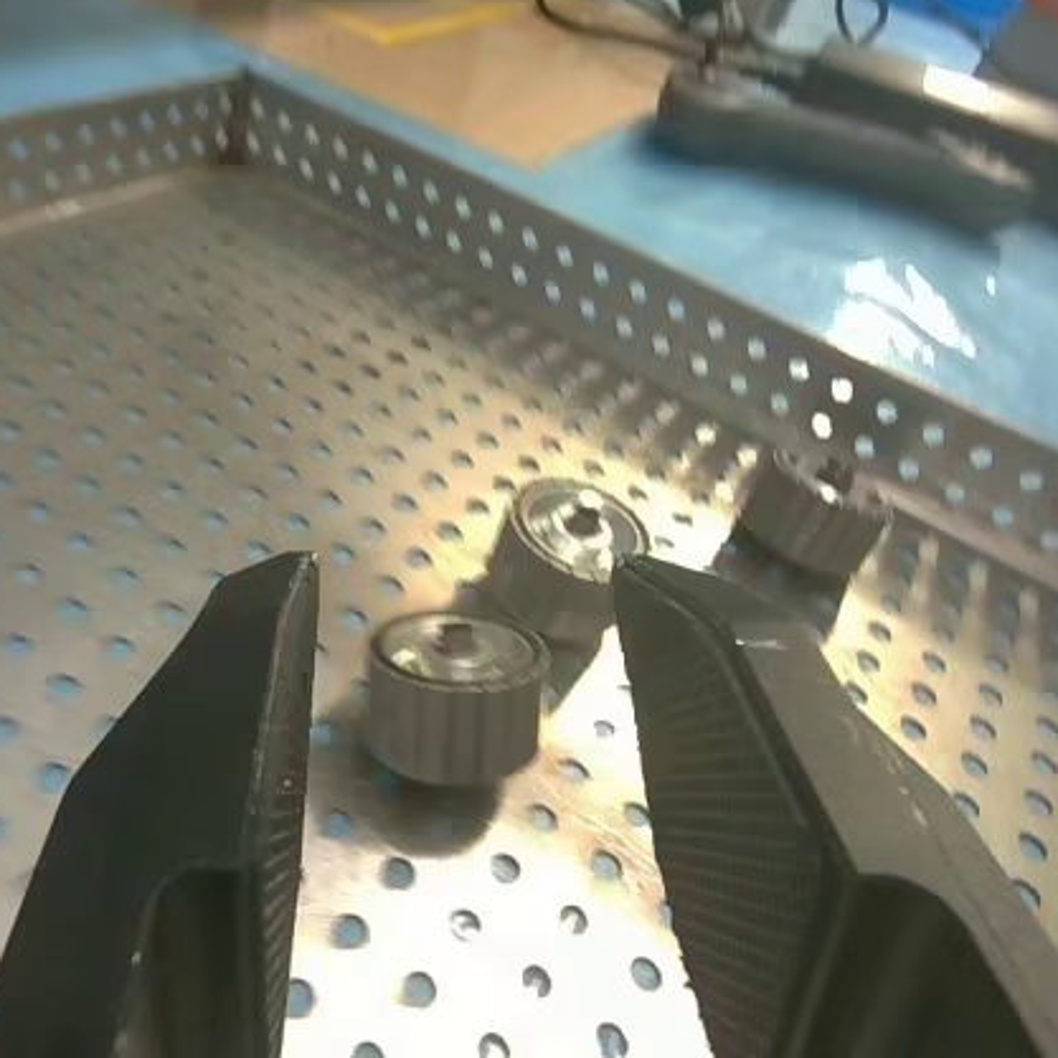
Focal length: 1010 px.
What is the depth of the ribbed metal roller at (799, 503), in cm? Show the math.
Physical span ~ 3.7 cm
Edges: (755, 474), (869, 550)
Apparent span = sqrt((869 - 755)**2 + (550 - 474)**2) = 137 px
Depth = focal length * physical span / apparent span = 1010 * 3.7 / 137 = 27.3 cm
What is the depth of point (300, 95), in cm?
40.8
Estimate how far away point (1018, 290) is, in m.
0.500
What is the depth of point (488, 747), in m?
0.196
